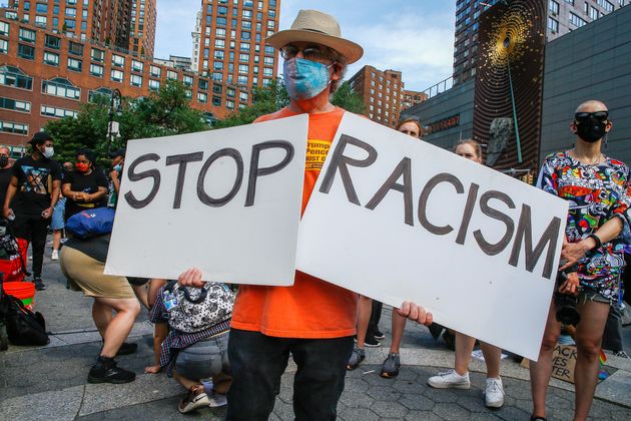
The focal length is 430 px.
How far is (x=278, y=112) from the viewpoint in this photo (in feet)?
6.18

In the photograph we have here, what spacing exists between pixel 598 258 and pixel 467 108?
4530 centimetres

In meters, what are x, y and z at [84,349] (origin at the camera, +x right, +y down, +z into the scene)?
(-2.11, 1.27, 3.92)

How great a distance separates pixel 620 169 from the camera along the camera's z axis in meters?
2.58

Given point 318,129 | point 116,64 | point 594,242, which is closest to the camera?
point 318,129

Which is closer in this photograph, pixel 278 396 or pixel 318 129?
pixel 318 129

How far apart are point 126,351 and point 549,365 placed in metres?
3.41

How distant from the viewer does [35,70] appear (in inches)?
2339

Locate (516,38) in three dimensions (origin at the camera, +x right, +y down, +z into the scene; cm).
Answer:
(1385, -1185, 2966)

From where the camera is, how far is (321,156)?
1.70 meters

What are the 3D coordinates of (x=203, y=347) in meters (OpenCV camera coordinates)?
(-0.73, 0.89, 2.81)

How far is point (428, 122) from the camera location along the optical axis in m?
51.3

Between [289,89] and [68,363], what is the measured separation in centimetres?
319

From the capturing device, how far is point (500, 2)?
32188 millimetres

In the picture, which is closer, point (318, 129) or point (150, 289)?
point (318, 129)

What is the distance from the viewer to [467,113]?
4416cm

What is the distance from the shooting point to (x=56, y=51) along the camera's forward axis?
203 feet

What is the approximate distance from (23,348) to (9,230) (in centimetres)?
129

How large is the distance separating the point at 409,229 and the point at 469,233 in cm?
28

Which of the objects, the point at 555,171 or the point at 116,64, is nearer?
the point at 555,171

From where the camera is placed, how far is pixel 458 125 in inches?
1793

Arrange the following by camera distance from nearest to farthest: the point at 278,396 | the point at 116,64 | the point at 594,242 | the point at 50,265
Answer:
the point at 594,242, the point at 278,396, the point at 50,265, the point at 116,64

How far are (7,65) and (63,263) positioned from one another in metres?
69.2
